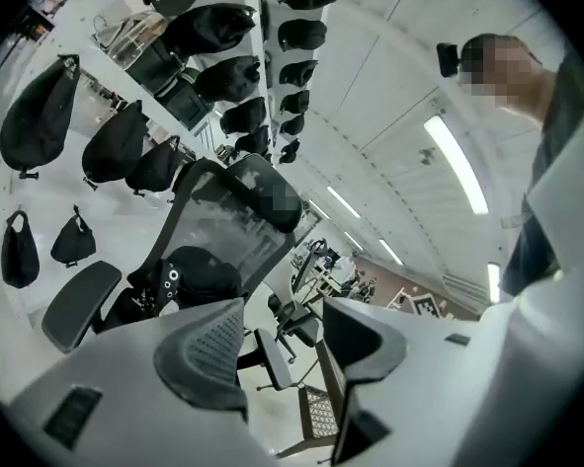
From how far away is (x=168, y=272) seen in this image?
35.3cm

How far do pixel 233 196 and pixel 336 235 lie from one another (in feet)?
16.902

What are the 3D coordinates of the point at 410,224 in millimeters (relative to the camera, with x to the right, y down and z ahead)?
(2573, -166, 2769)

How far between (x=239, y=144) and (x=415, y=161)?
240.8 centimetres

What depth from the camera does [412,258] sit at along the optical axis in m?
4.115

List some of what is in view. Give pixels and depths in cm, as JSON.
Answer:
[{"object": "dark bag", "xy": [198, 272], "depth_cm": 47.9}]

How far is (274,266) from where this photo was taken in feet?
2.242

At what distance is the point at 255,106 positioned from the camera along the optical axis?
53.8 centimetres

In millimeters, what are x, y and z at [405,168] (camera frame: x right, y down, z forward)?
(1868, -1037, 1981)

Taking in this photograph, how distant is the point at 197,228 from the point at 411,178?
2971 mm

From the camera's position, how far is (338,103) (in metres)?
1.807

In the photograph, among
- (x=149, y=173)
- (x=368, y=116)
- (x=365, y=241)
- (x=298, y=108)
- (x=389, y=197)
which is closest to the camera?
(x=149, y=173)

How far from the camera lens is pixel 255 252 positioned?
63.4 cm

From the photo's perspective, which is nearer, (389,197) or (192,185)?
(192,185)

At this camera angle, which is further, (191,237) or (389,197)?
(389,197)

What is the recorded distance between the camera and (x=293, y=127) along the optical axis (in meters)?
1.098

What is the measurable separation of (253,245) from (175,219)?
1.052 ft

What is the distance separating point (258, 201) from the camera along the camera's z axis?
0.558 m
